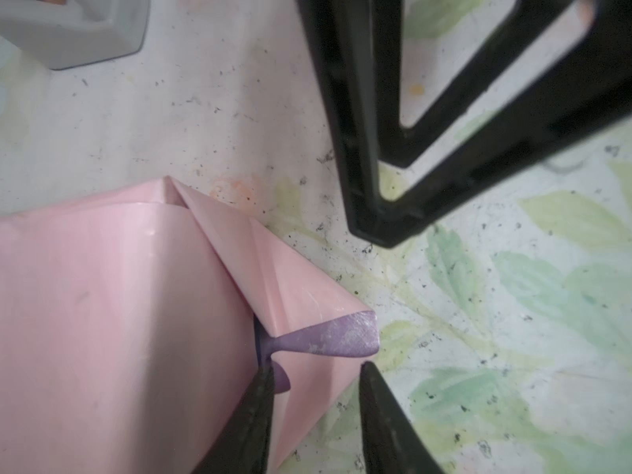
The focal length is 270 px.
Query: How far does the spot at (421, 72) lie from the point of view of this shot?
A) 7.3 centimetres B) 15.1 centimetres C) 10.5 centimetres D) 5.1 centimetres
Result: B) 15.1 centimetres
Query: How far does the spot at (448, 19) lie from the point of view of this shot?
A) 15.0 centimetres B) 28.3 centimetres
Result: A) 15.0 centimetres
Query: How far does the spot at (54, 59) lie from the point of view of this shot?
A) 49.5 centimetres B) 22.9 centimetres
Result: B) 22.9 centimetres
